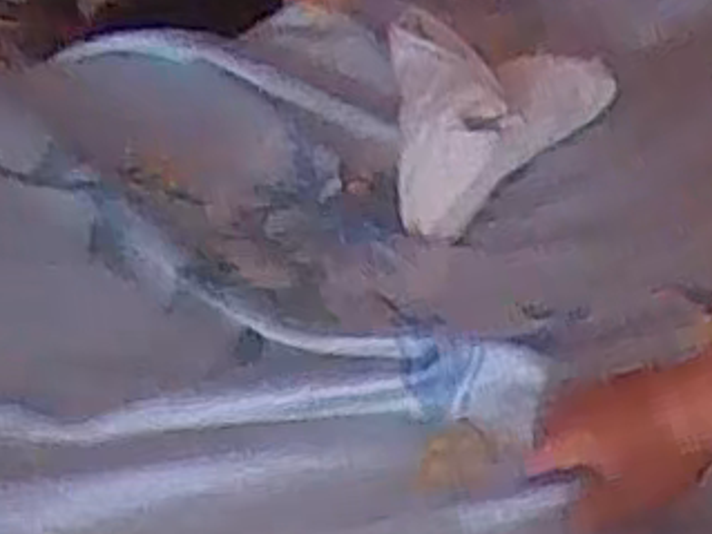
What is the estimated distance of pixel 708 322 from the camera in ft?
2.512

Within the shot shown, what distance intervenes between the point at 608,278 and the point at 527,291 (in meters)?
0.070

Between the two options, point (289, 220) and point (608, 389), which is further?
point (289, 220)

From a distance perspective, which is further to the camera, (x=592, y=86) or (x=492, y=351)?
(x=592, y=86)

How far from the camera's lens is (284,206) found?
896mm

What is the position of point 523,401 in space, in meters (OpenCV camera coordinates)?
(0.097, 0.077, 0.715)

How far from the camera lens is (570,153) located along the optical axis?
91.6 centimetres

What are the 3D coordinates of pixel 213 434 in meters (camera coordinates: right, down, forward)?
(-0.083, 0.098, 0.733)

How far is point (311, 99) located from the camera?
102.1 centimetres

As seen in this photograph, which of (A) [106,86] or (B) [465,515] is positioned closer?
(B) [465,515]

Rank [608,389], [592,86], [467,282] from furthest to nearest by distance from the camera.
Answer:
[592,86] > [467,282] > [608,389]

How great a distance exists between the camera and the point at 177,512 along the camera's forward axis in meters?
0.697

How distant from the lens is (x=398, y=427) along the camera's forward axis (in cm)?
72.5

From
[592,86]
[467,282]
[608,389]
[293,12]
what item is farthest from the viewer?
[293,12]

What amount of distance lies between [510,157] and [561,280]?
0.320 feet

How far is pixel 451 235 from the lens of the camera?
0.866m

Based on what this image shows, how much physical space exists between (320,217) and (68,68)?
325 millimetres

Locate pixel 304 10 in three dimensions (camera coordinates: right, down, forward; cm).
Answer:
(-4.3, -21.7, 107.0)

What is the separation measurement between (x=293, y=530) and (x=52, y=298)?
0.885 ft

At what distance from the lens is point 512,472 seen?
69.2 centimetres

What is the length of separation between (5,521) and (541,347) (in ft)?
1.041

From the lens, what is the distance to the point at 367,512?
69.1cm

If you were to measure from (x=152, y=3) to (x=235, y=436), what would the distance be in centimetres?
52.5
